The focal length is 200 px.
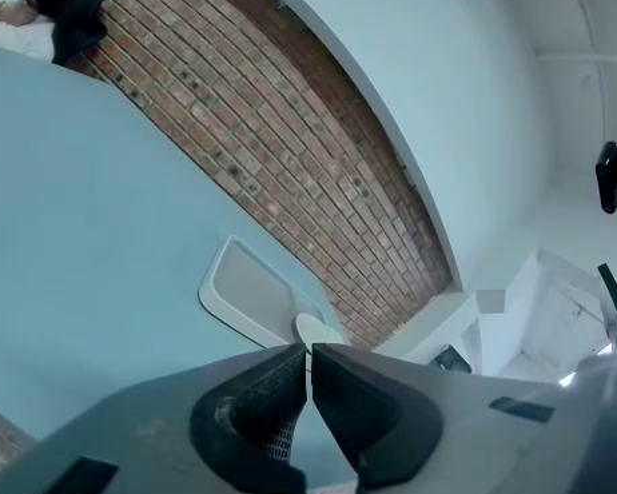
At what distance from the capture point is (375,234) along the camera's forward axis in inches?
39.66

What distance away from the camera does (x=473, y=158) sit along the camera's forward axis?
814 mm

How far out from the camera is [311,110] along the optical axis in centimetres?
69.7

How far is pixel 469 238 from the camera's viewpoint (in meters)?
1.039

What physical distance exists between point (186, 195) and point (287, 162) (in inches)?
17.55

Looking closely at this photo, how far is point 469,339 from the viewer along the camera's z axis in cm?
172.0

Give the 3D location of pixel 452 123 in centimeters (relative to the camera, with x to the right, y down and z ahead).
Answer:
(64.5, -55.1, 71.2)

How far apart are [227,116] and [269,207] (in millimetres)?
387

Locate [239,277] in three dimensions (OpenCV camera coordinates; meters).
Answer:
(-0.122, 0.054, 0.346)

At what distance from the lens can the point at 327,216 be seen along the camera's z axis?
0.901 metres

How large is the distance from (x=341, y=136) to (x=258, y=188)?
1.322 ft

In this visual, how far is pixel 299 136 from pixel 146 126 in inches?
21.60

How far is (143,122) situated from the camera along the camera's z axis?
1.587 feet

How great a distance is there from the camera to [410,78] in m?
0.595

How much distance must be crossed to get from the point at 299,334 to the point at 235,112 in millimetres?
755

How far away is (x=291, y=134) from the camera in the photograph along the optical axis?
718 mm

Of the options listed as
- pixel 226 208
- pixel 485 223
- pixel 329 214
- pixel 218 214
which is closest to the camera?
pixel 218 214

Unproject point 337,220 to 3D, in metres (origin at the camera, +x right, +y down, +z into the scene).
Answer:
(0.133, -0.120, 0.922)

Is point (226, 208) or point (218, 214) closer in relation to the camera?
point (218, 214)

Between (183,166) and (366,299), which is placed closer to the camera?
(183,166)

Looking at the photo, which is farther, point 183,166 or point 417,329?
point 417,329

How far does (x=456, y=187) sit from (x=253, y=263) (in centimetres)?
100.8

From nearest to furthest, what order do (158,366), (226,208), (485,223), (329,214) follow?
(158,366)
(226,208)
(329,214)
(485,223)
